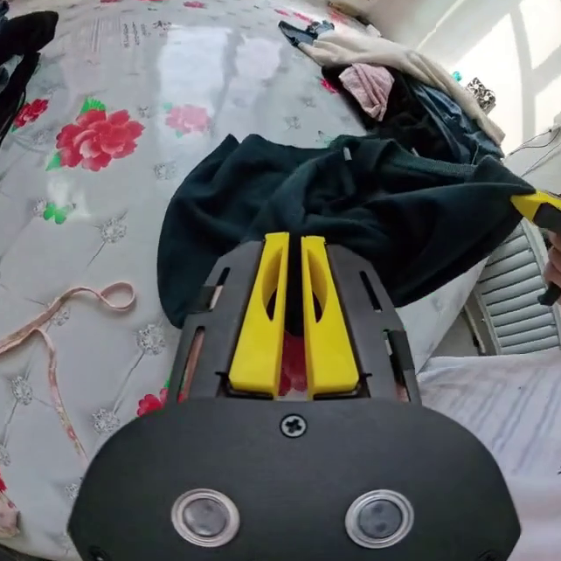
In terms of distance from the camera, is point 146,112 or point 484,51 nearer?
point 146,112

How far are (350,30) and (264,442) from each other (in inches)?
77.79

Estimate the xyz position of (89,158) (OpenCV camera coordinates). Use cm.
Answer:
(-30.4, -17.1, 28.4)

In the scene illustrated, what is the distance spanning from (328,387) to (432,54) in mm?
2354

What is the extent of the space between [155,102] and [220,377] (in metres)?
0.50

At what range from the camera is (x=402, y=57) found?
50.5 centimetres

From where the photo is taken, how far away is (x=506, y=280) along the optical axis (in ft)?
4.83

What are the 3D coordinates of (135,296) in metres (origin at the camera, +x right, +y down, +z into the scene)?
(-0.179, 0.026, 0.278)

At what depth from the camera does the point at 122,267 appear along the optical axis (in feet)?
0.92

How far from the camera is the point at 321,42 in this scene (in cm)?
61.3

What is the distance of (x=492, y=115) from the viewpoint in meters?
1.05

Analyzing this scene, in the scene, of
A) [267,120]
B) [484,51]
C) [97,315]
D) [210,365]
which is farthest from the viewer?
[484,51]

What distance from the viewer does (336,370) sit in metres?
0.07

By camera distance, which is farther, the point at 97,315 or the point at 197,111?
the point at 197,111

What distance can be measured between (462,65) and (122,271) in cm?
228.8

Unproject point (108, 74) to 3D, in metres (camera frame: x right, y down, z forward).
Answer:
(-0.379, -0.403, 0.320)

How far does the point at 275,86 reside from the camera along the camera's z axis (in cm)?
49.0

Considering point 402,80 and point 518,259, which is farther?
point 518,259

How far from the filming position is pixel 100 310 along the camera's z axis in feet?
0.84

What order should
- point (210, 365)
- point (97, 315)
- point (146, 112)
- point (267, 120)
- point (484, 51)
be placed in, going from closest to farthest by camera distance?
point (210, 365)
point (97, 315)
point (146, 112)
point (267, 120)
point (484, 51)

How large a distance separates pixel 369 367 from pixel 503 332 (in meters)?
2.55

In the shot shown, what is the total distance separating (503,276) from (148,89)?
239.9cm

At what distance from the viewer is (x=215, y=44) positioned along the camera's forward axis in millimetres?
461
